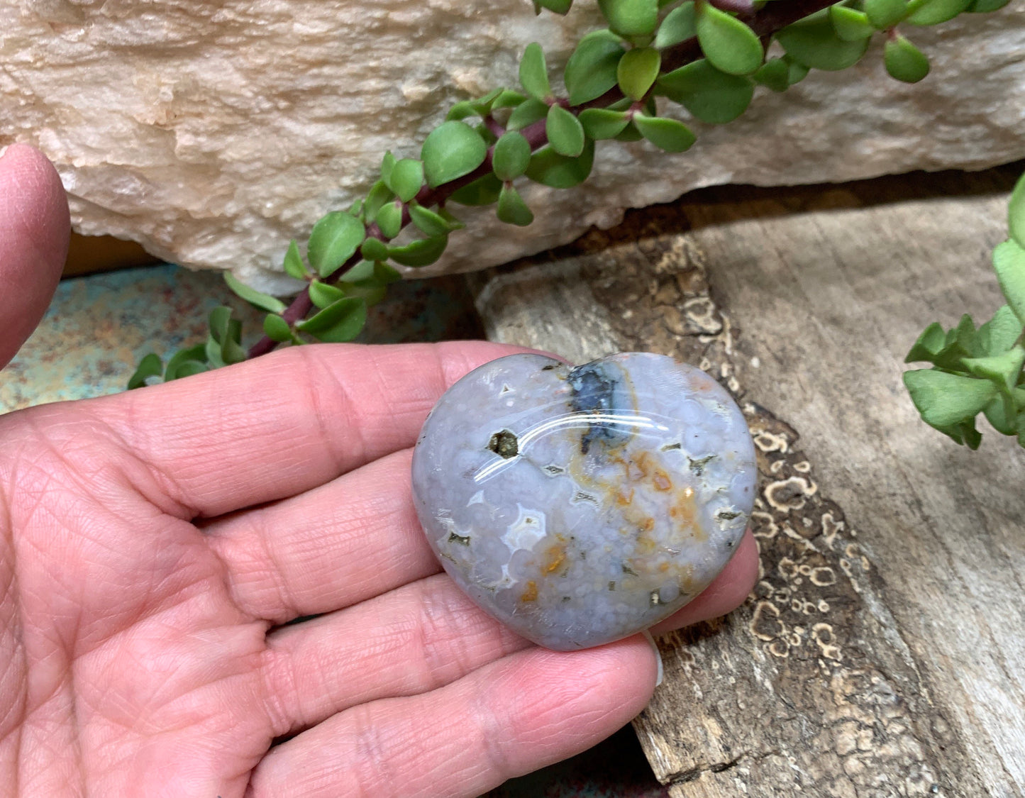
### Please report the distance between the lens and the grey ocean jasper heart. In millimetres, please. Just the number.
201

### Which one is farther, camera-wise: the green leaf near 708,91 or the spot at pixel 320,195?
spot at pixel 320,195

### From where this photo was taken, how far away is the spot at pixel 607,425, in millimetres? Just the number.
204

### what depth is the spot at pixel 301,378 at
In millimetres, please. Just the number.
232

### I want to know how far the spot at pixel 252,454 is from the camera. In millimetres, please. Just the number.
228

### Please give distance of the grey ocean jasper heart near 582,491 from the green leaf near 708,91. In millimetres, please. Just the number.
74

